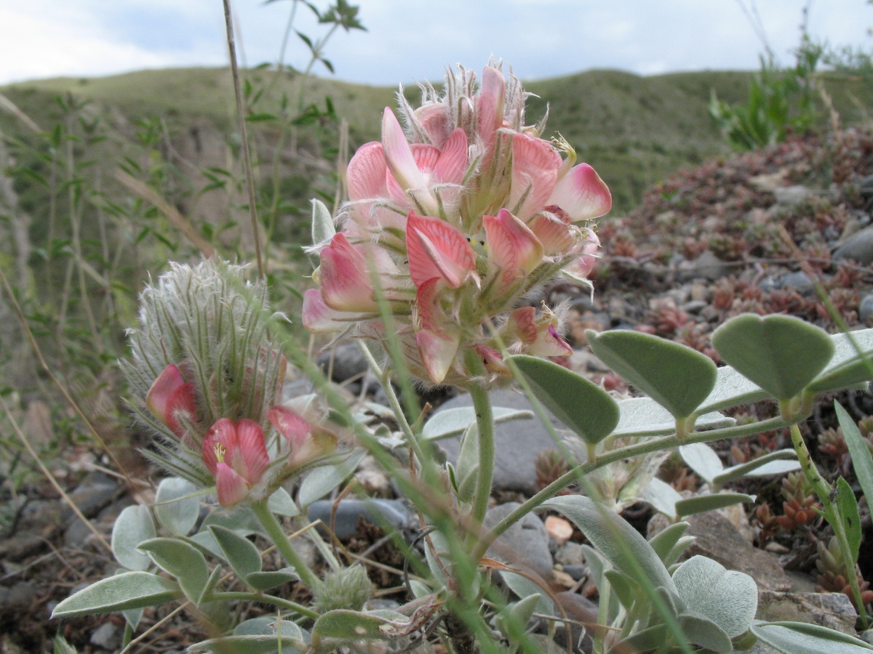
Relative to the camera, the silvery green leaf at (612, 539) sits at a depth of 10.9 cm.
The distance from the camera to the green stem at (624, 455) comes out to 10.5 cm.
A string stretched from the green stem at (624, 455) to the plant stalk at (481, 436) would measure 2.3 cm.
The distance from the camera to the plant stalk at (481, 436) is 11.9 cm.
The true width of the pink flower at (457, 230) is 4.3 cm.
